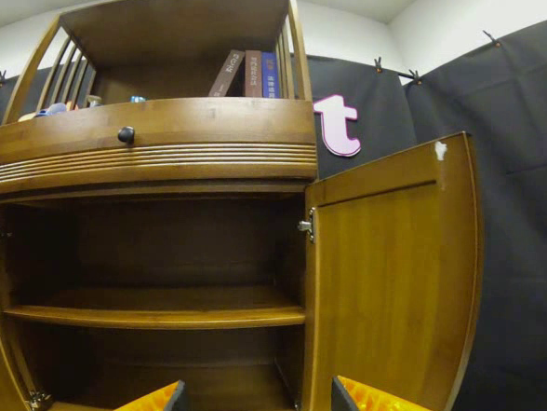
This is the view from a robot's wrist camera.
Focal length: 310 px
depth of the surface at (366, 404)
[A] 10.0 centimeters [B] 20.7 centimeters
[A]
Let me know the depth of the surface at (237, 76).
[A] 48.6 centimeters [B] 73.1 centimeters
[B]
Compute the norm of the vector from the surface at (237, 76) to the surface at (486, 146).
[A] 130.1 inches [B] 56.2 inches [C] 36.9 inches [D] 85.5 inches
[C]
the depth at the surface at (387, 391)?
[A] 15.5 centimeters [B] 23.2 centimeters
[B]
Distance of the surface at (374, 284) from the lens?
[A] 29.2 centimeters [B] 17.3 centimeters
[A]
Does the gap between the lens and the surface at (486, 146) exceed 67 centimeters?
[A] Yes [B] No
[A]
